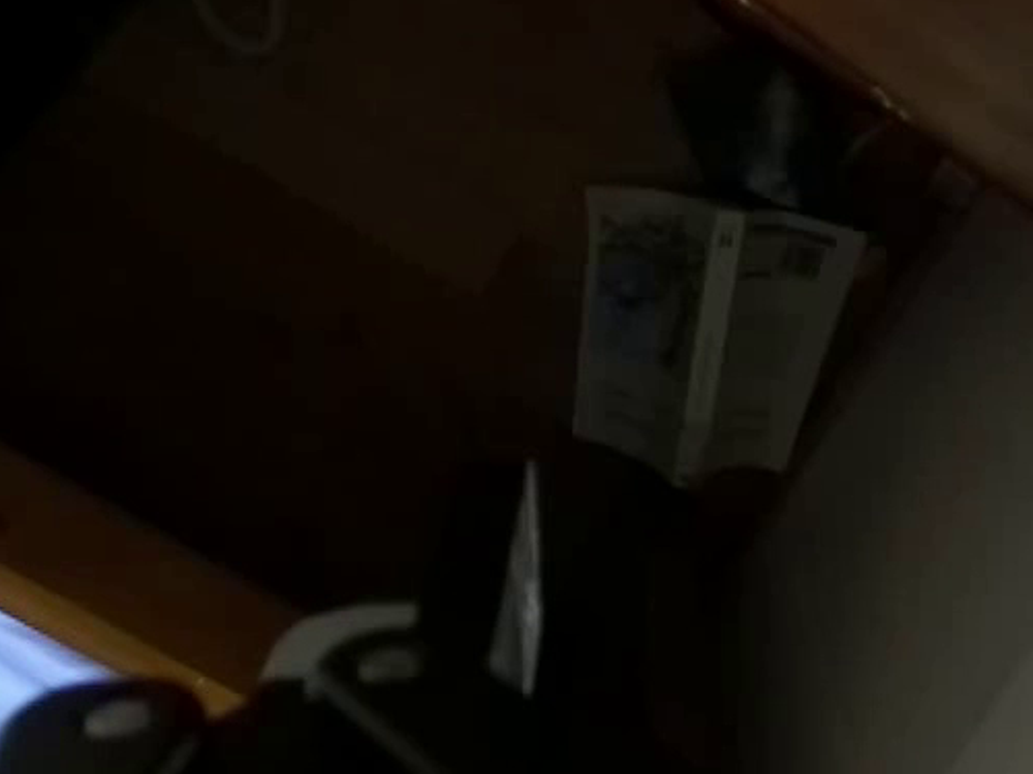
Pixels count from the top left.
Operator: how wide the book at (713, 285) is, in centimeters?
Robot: 18.0 cm
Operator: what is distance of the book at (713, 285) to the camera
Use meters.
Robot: 1.094 m
